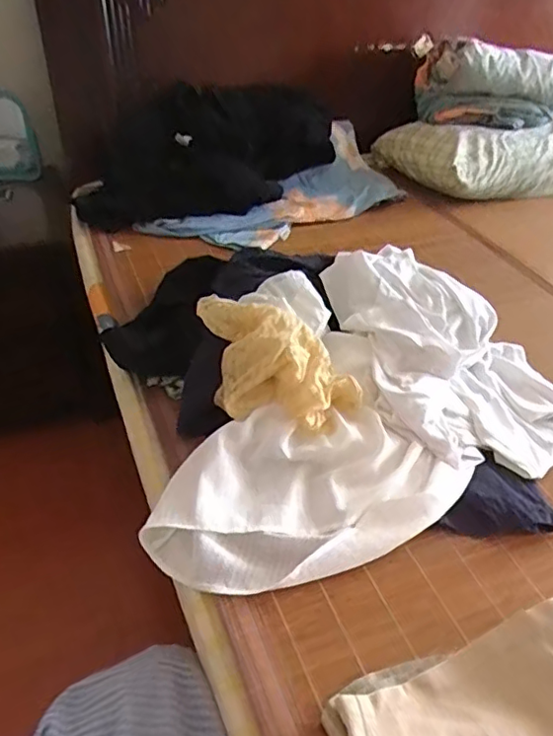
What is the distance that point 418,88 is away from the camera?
55.87 inches

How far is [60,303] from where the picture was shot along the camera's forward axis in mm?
1142

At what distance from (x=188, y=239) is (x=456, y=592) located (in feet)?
2.601

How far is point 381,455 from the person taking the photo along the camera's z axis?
2.182ft

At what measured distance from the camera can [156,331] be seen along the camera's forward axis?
0.792 meters

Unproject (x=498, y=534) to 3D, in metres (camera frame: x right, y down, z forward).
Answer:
(0.238, 0.179, 0.632)

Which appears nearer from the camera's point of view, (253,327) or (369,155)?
(253,327)

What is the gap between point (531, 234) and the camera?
123.1 centimetres

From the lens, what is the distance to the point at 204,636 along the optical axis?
52.9 cm

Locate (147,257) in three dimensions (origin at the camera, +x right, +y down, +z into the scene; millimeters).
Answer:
(-233, -199, 1063)

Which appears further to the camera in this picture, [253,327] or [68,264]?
[68,264]

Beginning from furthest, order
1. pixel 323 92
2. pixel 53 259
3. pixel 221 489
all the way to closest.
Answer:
pixel 323 92
pixel 53 259
pixel 221 489

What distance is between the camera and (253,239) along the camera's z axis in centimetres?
114.4

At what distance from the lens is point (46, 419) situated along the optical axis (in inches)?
55.08

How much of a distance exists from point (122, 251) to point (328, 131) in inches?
23.40

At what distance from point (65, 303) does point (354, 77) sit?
0.830m

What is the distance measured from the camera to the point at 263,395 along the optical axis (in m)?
0.705

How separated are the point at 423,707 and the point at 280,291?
503 millimetres

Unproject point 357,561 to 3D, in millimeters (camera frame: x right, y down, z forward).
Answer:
(82, 195, 591)

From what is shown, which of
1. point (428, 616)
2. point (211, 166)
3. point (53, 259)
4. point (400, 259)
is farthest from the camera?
point (211, 166)

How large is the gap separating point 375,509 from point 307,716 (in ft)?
0.695

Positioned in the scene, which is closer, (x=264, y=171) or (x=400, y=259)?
(x=400, y=259)

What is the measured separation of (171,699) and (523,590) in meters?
0.357
